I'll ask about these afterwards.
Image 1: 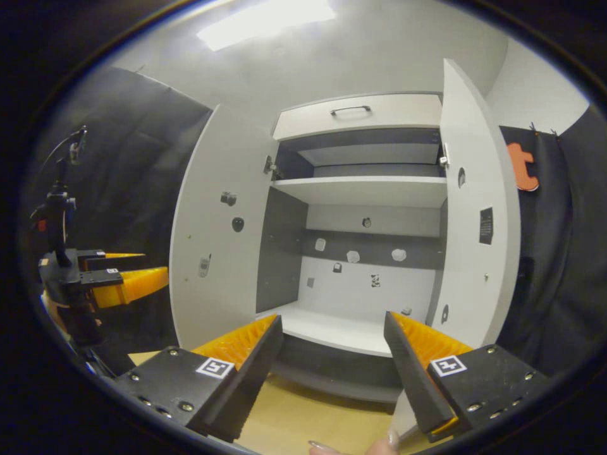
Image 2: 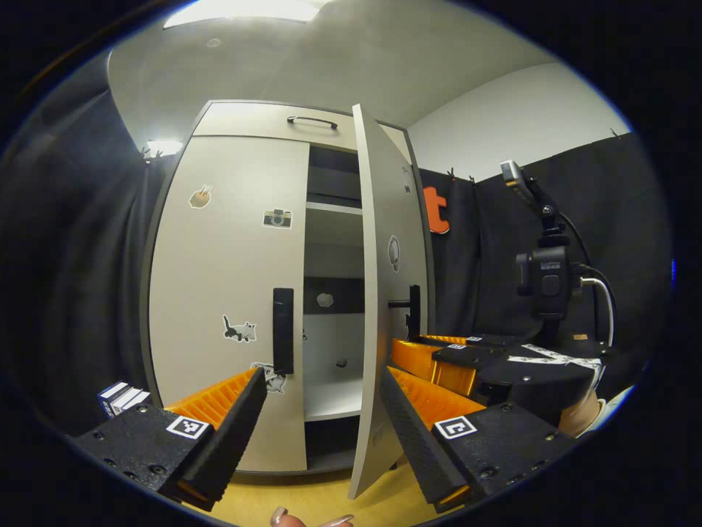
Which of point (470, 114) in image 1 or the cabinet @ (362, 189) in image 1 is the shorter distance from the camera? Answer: point (470, 114) in image 1
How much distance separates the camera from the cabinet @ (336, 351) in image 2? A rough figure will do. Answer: approximately 67 cm
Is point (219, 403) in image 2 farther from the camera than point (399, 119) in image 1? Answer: no
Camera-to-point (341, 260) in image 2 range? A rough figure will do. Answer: approximately 73 cm
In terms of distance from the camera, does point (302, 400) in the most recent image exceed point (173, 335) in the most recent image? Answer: yes
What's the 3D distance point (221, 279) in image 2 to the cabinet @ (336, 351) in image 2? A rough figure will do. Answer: approximately 48 cm
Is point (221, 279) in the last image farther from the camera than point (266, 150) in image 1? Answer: no
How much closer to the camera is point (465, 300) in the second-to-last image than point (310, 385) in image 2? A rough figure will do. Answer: 38 cm
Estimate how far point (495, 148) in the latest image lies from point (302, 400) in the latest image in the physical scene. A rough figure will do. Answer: approximately 170 cm
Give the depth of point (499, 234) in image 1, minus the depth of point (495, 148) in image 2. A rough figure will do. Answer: -102 cm
